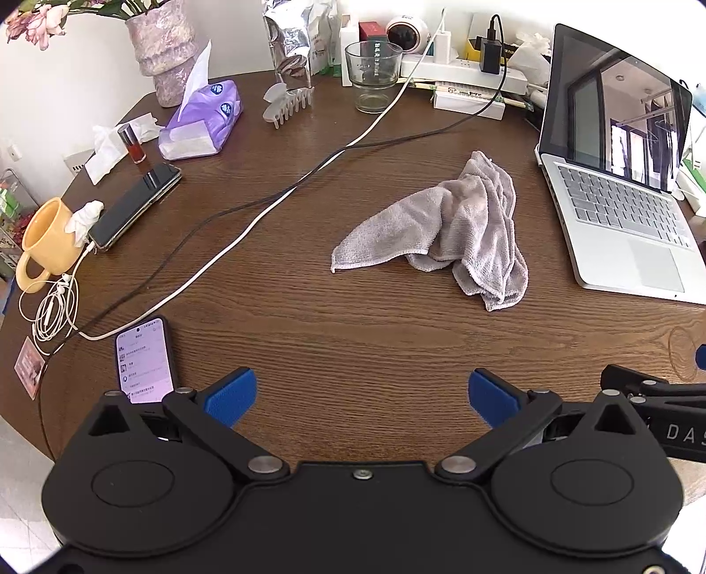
In camera coordinates, point 504,174 has a depth of 38 cm.
Point 442,398 lies at roughly 27 cm from the camera.
The camera depth at point 466,101 is 44 cm.
Between point 93,423 and point 611,351, the object deeper in the scene is point 611,351.
